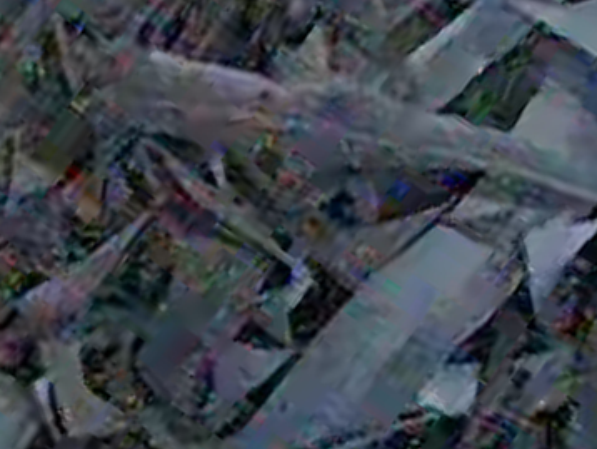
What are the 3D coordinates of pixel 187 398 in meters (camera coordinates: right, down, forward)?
(-0.052, 0.081, 0.622)

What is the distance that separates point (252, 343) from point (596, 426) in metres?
0.165

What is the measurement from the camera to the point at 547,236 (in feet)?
2.172

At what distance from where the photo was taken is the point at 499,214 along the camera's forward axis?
66.4 centimetres

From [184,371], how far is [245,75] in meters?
0.148

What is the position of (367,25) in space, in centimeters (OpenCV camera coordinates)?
(3.5, -10.1, 68.0)

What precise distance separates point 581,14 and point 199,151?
21.0 centimetres

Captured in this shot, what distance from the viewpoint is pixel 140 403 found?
617 millimetres

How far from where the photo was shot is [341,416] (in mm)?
632

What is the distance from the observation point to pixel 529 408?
63.7cm

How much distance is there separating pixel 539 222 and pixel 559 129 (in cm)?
5.2

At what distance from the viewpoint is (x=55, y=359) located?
60.7 cm

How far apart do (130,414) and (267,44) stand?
195 millimetres

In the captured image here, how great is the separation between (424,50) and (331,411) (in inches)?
7.51

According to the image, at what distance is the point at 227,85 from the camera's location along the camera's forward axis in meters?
0.651

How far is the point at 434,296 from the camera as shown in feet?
2.133

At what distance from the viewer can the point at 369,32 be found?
2.228ft

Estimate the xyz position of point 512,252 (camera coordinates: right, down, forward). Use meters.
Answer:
(0.105, 0.014, 0.658)
